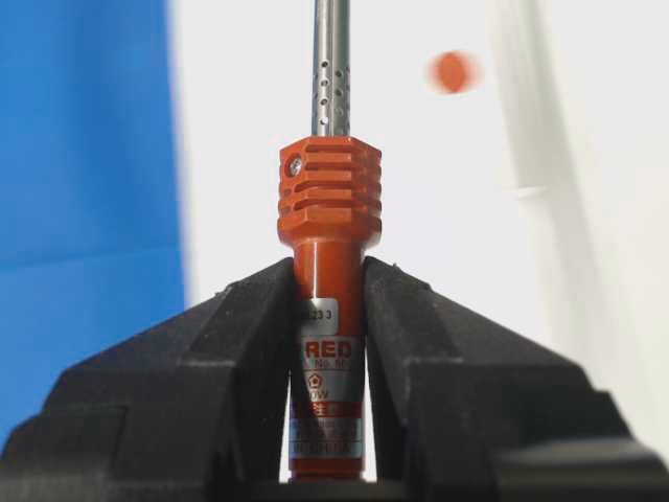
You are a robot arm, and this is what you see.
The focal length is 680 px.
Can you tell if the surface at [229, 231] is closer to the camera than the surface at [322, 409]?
no

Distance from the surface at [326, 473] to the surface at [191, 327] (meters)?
about 0.056 m

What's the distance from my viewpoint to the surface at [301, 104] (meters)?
about 0.281 m

